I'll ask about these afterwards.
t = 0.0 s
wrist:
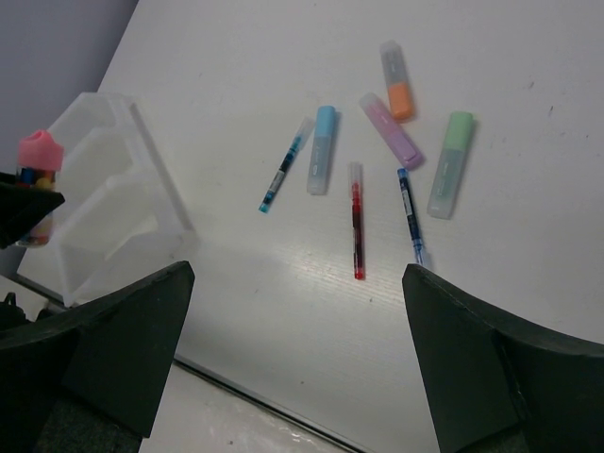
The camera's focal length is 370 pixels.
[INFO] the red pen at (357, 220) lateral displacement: Right 5.8 cm.
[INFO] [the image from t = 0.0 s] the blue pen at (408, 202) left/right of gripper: Right.
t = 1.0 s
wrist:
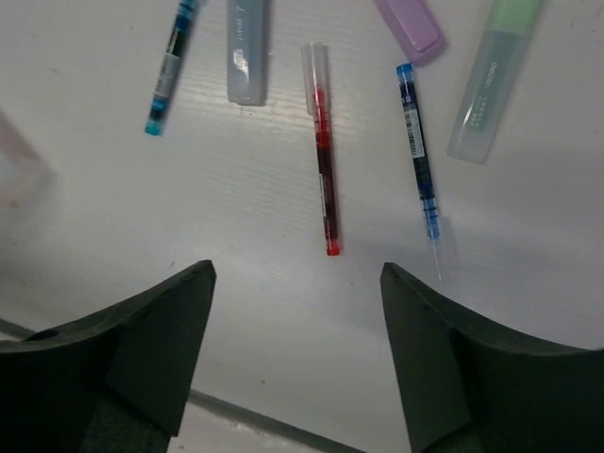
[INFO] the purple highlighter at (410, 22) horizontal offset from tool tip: Right 6.3 cm.
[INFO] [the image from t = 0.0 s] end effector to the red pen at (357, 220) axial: 19.3 cm.
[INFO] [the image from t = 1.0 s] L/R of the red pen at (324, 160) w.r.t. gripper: Right.
